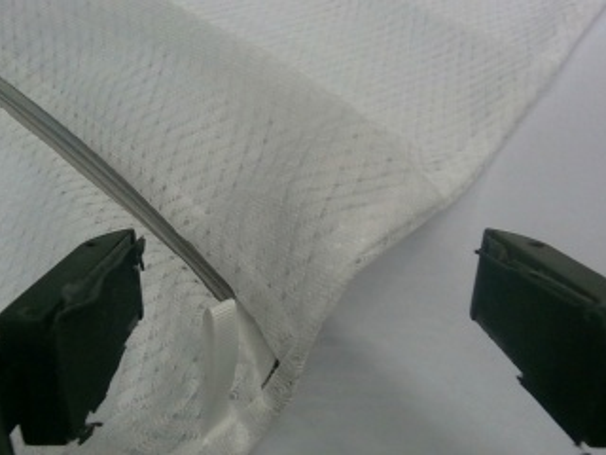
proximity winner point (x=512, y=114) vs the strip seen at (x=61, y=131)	the strip seen at (x=61, y=131)
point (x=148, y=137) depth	15.5 centimetres
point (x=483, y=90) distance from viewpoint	21.7 centimetres
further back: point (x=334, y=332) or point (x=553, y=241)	point (x=553, y=241)
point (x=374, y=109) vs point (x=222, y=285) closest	point (x=222, y=285)
